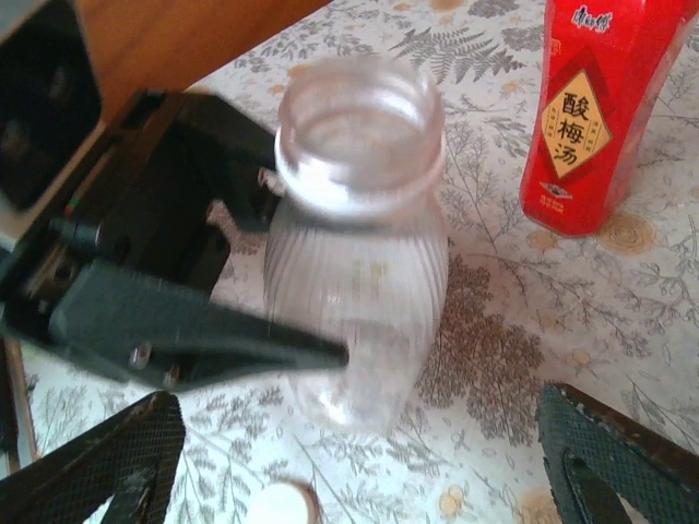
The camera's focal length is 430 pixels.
Q1. Which is farther from the gripper's fingertips, the white cap near x=285, y=502 or the patterned cloth near x=595, y=313?
Options: the white cap | the patterned cloth
A1. the patterned cloth

Q2. Without moving the gripper, would the red bottle need to be moved left to get in line with it?
Options: No | Yes
A2. Yes

Q3. Which vertical direction in the image is the white cap near x=285, y=502 from the red bottle? Answer up or down.
Options: up | down
A3. down

Q4. Does a 8 centimetres forward stroke of the gripper carry the fingertips past the red bottle?
Options: No | Yes
A4. No

